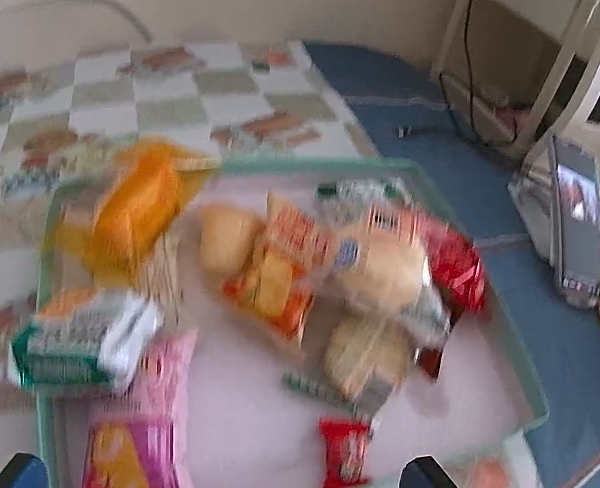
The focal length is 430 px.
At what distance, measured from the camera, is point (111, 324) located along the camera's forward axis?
169 mm

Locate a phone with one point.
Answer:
[575, 223]

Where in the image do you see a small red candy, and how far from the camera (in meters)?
(344,451), 0.199 meters

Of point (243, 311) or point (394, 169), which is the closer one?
point (243, 311)

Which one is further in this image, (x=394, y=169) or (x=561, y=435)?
(x=394, y=169)

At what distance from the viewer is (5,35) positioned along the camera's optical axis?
1.299 feet

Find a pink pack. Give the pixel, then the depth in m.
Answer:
(137, 433), 0.158 m

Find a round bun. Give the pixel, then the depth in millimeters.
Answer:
(378, 268), 203 millimeters

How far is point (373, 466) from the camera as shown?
0.211 metres

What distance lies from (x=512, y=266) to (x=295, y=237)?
22.2 centimetres

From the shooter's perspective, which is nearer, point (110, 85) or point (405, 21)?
point (110, 85)

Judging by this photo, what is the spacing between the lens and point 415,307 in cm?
20.8

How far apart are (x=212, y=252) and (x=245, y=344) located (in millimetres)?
58

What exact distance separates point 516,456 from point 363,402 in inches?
5.07

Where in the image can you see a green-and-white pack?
(82, 347)

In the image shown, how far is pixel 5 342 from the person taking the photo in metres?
0.207

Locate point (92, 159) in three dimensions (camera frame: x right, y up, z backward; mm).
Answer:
(-171, 79, -327)

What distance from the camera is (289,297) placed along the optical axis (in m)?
0.230

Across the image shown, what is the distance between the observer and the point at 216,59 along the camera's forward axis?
47.9 cm

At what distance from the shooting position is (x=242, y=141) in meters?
0.375

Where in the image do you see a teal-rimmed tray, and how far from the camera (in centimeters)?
(467, 387), 25.9 centimeters

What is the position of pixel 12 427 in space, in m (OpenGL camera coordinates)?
(-0.156, -0.095, -0.176)

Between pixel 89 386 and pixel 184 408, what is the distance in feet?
0.155
